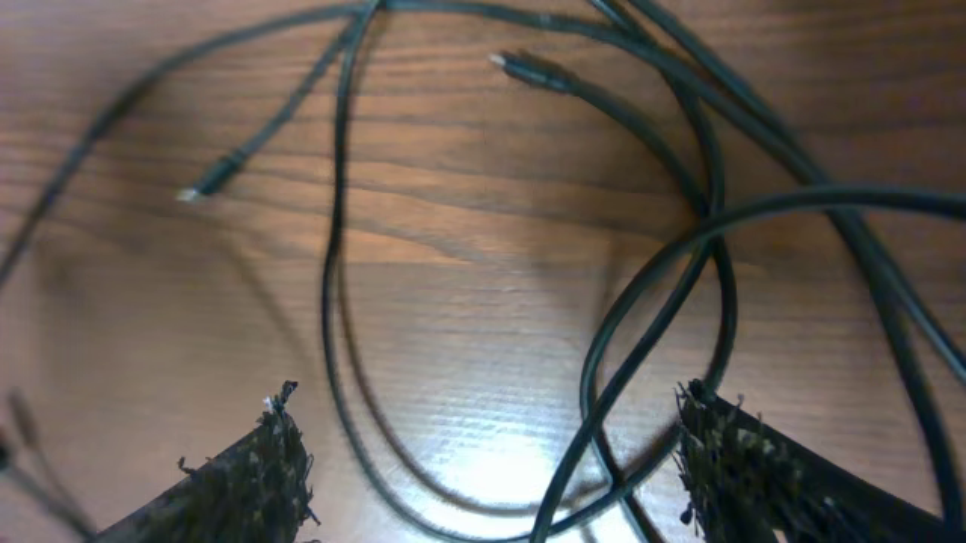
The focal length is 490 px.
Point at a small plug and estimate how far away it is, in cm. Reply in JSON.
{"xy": [524, 67], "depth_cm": 19.0}
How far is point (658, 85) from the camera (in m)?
0.17
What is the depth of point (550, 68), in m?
0.19
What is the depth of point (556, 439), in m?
0.18
